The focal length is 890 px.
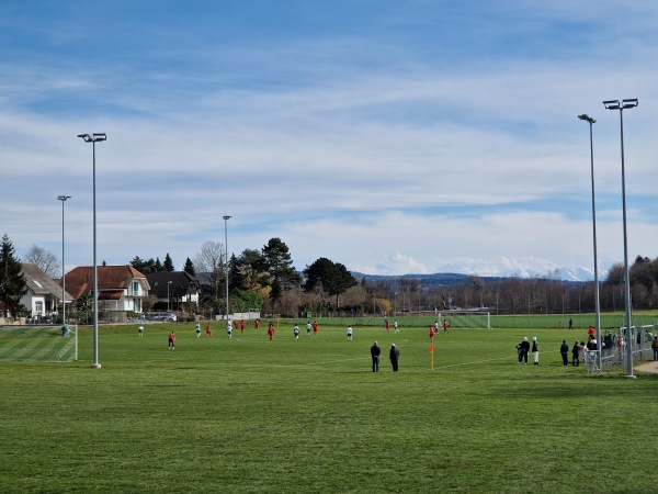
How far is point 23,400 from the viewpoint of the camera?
2620 centimetres

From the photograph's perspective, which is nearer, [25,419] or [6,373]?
[25,419]

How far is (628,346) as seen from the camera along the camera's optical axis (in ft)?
111

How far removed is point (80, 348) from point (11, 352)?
30.1ft

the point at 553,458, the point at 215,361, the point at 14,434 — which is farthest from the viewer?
the point at 215,361

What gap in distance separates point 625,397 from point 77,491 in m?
18.4

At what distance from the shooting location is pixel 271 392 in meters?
28.5

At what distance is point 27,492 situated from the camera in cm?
1305

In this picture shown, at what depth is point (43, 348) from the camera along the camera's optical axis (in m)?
53.3

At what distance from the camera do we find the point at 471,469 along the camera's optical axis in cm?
1465

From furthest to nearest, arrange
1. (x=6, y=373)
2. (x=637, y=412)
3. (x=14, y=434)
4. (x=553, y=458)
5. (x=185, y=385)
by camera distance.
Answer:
(x=6, y=373) > (x=185, y=385) > (x=637, y=412) > (x=14, y=434) > (x=553, y=458)

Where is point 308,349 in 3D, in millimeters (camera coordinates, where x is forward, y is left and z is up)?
(58750, 1342, -6783)

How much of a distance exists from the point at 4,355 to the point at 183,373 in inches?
725

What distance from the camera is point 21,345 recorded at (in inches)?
2174

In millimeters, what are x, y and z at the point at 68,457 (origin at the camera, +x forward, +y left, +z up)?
(16078, 4715, -3802)

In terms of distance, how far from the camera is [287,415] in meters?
22.2

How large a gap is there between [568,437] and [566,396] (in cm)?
900

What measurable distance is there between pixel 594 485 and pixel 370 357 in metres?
37.3

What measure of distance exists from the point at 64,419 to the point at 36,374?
1673cm

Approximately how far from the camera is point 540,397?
2623 cm

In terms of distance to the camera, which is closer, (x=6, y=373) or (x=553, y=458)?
(x=553, y=458)

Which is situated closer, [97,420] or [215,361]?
[97,420]

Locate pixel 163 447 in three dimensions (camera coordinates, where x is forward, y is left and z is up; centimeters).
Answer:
(1712, 318, -386)
